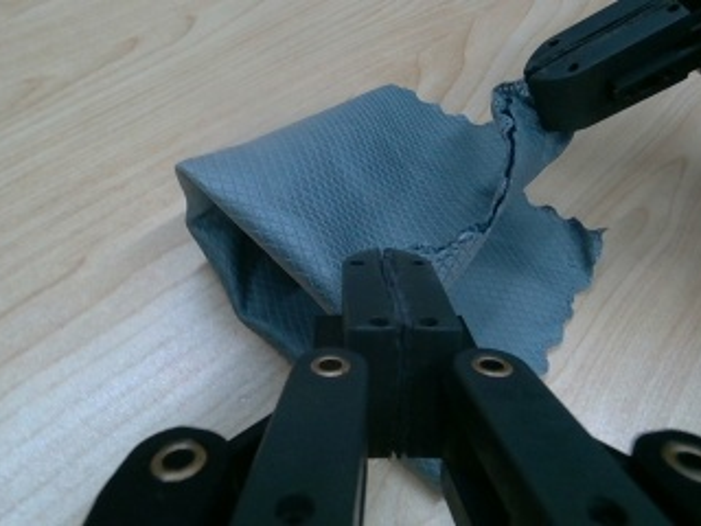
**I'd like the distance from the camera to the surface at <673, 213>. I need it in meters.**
0.21

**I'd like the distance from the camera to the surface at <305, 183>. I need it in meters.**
0.12

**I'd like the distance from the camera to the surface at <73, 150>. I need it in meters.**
0.18

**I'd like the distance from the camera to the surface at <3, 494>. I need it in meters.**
0.12

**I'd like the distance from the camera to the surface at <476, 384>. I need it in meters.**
0.07

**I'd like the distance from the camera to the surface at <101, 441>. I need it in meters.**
0.13

